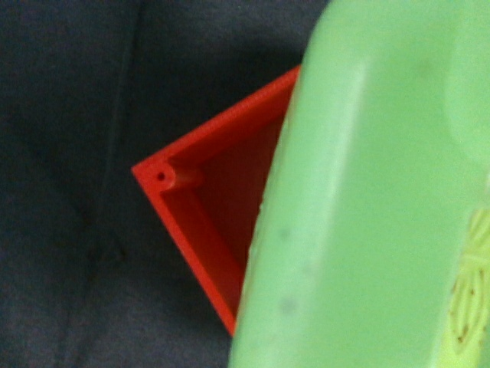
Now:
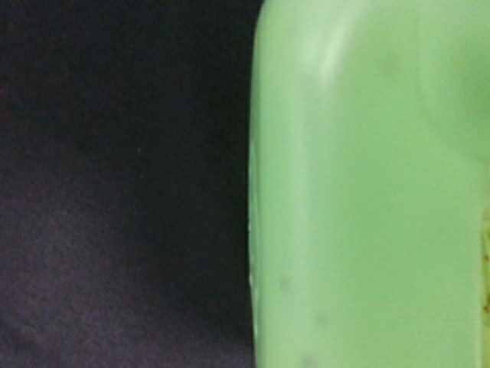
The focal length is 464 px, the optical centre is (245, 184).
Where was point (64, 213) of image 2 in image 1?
out of view
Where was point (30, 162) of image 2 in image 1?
out of view
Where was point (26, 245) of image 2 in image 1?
out of view
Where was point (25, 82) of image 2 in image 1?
out of view
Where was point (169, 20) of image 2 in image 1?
out of view
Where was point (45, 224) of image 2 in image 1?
out of view
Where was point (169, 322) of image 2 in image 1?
out of view
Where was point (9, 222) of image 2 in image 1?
out of view
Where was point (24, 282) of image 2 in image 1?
out of view
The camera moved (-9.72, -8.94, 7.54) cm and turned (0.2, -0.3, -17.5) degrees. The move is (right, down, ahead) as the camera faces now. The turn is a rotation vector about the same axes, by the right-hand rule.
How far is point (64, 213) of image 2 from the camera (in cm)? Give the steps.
Match in image 1: out of view, so can't triangulate
Depth ≈ 14.9 cm
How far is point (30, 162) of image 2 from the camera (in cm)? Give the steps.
Match in image 1: out of view, so can't triangulate
Depth ≈ 14.9 cm
